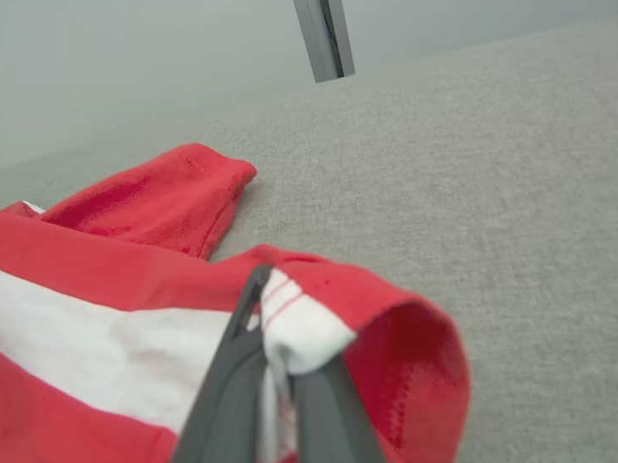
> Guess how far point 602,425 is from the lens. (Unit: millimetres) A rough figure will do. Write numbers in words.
one hundred fifteen millimetres
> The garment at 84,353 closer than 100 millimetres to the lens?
nope
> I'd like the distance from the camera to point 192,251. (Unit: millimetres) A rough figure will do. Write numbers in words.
one hundred ninety-eight millimetres
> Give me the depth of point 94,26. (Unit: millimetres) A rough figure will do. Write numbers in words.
six hundred thirty-nine millimetres
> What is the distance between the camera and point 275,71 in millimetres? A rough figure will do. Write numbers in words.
six hundred fifty-five millimetres
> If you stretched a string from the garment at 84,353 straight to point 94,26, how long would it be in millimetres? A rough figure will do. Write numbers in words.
six hundred sixty-seven millimetres
